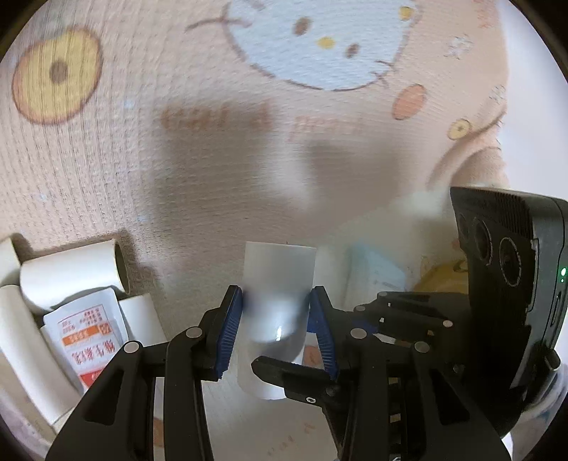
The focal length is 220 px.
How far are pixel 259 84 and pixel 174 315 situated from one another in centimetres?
21.0

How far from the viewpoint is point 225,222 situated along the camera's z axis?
8.15 inches

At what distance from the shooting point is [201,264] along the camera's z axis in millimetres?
199

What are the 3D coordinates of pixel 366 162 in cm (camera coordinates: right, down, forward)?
(11.5, -9.8, 27.0)

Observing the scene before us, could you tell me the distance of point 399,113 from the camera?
22.7 cm

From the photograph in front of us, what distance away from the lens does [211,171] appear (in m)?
0.177

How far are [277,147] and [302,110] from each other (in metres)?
0.044

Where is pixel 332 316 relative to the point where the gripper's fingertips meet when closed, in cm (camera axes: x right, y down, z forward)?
(2.3, 0.2, -3.9)

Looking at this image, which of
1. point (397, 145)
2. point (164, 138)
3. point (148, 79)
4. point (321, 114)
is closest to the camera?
point (148, 79)

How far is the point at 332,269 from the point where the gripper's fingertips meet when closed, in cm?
15.4

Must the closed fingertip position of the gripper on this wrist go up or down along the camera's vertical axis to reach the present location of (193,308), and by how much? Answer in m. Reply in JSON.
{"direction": "down", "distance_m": 0.034}

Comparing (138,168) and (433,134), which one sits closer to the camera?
(138,168)

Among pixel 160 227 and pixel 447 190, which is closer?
pixel 160 227

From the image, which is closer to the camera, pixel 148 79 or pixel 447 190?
pixel 148 79

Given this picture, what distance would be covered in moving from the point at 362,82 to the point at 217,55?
14.7cm

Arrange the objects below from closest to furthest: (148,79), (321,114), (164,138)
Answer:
(148,79)
(164,138)
(321,114)

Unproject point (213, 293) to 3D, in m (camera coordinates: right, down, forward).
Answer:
(-0.066, 0.057, 0.199)

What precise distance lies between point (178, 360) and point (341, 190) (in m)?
0.261

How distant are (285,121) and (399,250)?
320 millimetres

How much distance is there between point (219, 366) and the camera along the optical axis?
0.220 feet

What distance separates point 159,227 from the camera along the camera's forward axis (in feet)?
0.558

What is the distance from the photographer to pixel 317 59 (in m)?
0.137

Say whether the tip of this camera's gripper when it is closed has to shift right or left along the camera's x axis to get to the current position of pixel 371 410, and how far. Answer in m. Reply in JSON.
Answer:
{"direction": "right", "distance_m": 0.025}

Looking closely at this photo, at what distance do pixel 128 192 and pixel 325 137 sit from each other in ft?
0.660

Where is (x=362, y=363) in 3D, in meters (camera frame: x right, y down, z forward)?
(0.027, 0.044, 0.061)

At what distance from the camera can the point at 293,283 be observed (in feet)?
0.363

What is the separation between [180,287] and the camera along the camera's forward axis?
0.601ft
